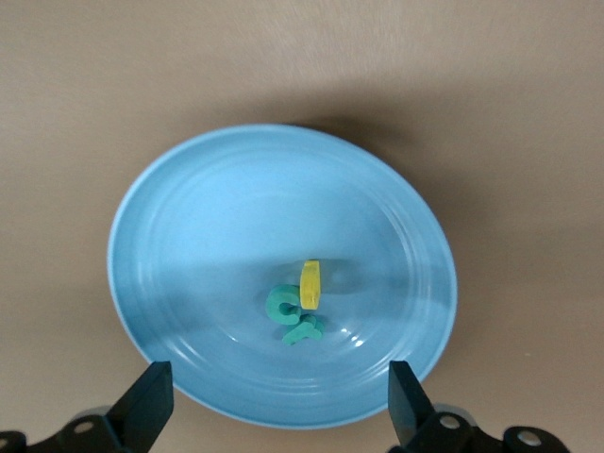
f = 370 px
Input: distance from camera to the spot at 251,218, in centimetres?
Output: 20.7
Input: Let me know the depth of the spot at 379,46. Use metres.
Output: 0.169
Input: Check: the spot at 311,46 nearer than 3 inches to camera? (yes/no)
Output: No.
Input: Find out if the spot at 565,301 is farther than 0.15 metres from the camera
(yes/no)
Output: Yes.
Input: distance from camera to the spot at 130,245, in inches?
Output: 8.3
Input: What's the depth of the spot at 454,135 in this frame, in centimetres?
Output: 18.0
